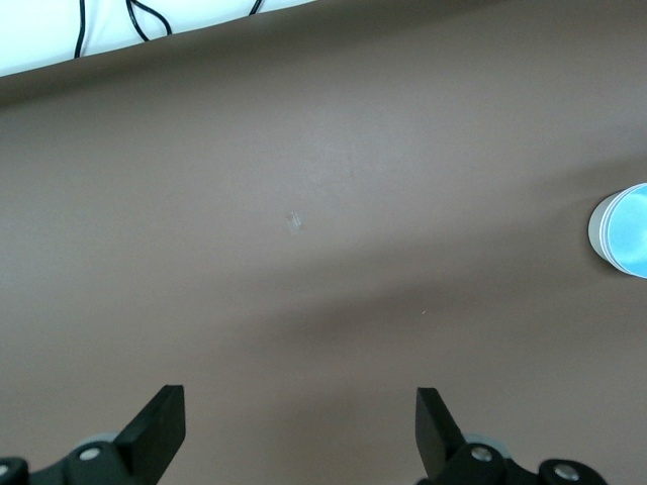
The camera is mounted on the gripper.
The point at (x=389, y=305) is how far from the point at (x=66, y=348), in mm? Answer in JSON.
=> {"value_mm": 493}
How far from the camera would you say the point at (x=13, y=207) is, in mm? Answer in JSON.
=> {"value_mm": 571}
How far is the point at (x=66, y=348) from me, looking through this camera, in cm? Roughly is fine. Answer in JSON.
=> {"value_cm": 59}
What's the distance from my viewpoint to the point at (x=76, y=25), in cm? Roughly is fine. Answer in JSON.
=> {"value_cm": 53}
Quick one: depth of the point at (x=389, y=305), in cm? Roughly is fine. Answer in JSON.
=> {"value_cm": 56}
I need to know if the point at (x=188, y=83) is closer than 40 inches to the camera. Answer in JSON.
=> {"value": true}
